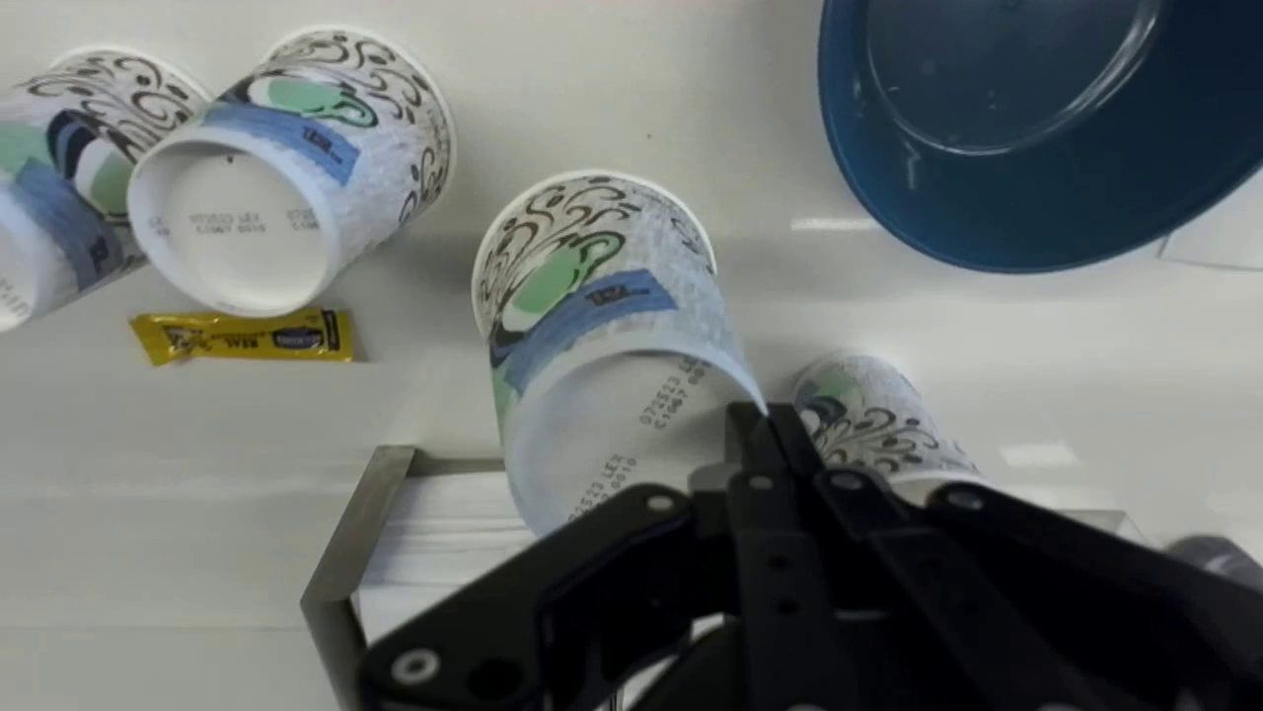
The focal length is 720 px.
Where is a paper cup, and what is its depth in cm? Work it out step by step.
Pixel: (309, 164)
Opposite edges: (228, 91), (359, 255)
Apparent size = sqrt((359 - 228)^2 + (255 - 91)^2) = 210 px
Real size: about 6.3 cm
Distance = focal length * real size / apparent size = 720 * 6.3 / 210 = 21.6 cm
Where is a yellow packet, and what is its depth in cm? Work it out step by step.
Pixel: (309, 334)
Opposite edges: (139, 338), (352, 334)
Apparent size = sqrt((352 - 139)^2 + (338 - 334)^2) = 213 px
Real size: about 11.0 cm
Distance = focal length * real size / apparent size = 720 * 11.0 / 213 = 37.2 cm
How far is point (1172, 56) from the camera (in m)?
0.28
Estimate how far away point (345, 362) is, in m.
0.39
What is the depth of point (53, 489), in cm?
44.0
